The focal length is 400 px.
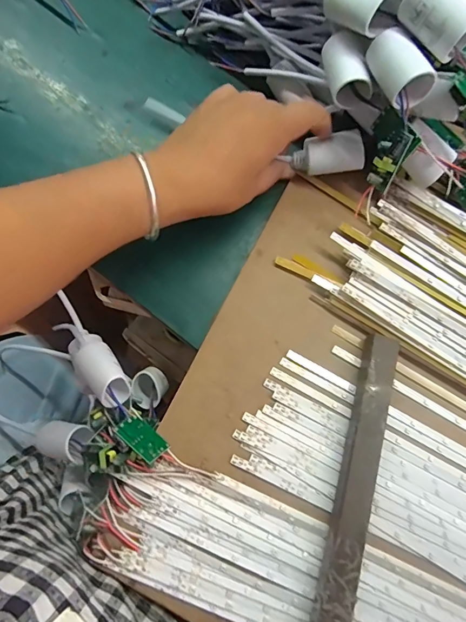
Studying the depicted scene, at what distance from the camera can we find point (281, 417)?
0.28 meters

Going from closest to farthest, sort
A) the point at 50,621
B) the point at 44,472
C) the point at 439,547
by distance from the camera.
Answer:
the point at 50,621, the point at 439,547, the point at 44,472

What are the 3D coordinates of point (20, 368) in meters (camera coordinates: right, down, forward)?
(-0.233, 0.063, 0.439)

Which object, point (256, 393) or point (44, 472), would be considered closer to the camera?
point (256, 393)

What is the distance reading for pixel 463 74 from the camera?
25.1 cm

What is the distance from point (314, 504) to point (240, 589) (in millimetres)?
73

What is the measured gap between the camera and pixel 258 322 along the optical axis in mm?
303

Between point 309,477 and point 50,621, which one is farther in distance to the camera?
point 309,477

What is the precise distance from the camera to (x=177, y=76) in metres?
0.35

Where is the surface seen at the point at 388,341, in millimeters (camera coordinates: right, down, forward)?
(111, 22, 286)

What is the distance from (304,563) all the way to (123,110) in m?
0.38

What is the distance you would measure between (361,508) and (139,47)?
416mm

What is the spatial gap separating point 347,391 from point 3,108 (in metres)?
0.37

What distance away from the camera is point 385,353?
283mm

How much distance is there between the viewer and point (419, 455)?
285 mm

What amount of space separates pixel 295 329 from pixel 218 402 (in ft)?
0.26

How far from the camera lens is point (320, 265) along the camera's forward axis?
31.3cm

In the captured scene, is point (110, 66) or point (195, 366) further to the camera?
point (110, 66)

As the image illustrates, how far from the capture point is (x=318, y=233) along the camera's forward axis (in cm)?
32.2

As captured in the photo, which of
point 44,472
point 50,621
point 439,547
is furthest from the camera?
point 44,472

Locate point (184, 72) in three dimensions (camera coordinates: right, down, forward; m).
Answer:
(-0.043, -0.214, 0.359)

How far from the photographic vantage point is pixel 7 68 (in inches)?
13.80

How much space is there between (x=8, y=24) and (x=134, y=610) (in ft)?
1.60
